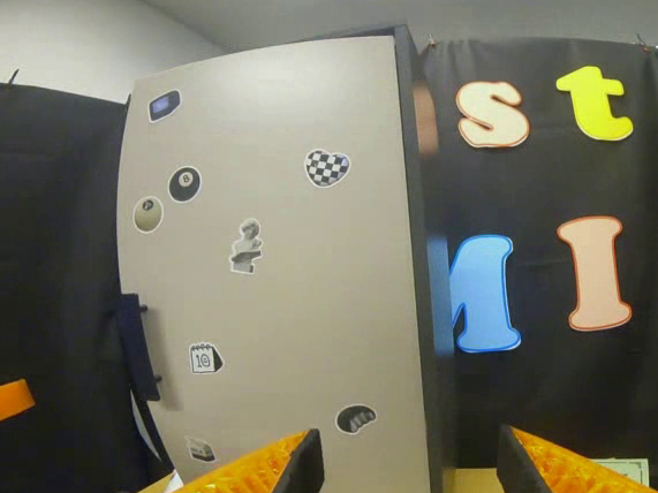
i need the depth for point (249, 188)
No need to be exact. 39 centimetres.
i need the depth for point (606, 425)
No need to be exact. 60 centimetres.
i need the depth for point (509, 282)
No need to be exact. 76 centimetres.
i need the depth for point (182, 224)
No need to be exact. 40 centimetres.
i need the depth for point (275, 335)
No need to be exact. 37 centimetres.
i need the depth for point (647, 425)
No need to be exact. 54 centimetres.
